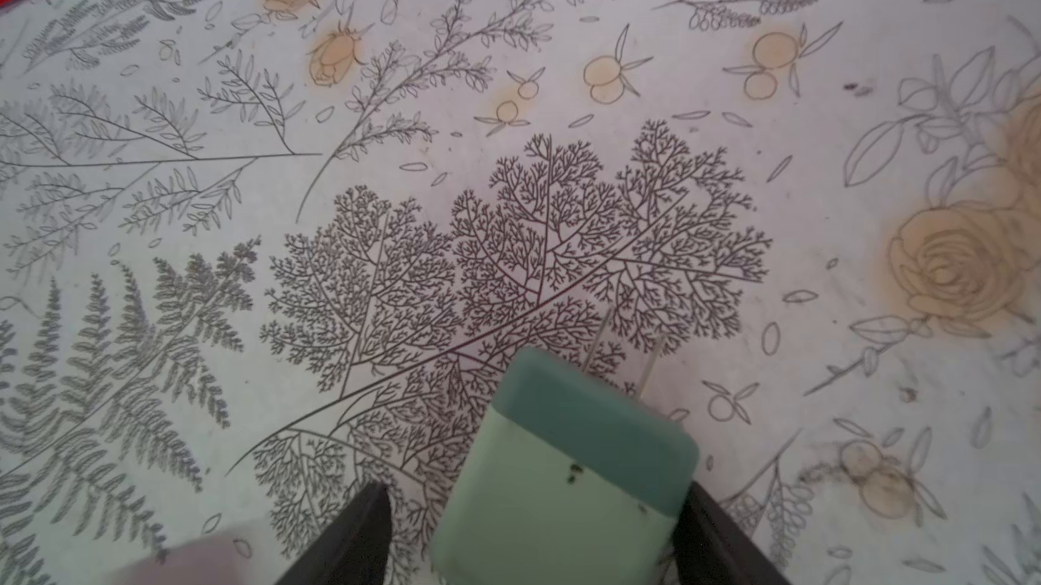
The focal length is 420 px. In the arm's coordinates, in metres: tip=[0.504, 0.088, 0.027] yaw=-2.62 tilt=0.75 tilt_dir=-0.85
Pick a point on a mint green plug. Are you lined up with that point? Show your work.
Mint green plug: pixel (561, 488)
Going straight down, the gripper lands at: (534, 511)
Gap right in the image ≈ 0.008 m
Gap up in the image ≈ 0.007 m
Image right, in the arm's axes = (cos(yaw), sin(yaw)) = (cos(-2.62), sin(-2.62)) = (-0.867, -0.498)
Image up, in the arm's axes = (-sin(yaw), cos(yaw)) = (0.498, -0.867)
Move = gap right × image right + gap up × image up = 0.008 × (-0.867, -0.498) + 0.007 × (0.498, -0.867) = (-0.003, -0.010) m
Goal = tip + move = (0.504, 0.088) + (-0.003, -0.010) = (0.501, 0.078) m
Distance to move = √((-0.003)² + (-0.010)²) = 0.010 m
Lined up (within 0.02 m)? 0.010 < 0.02, so yes
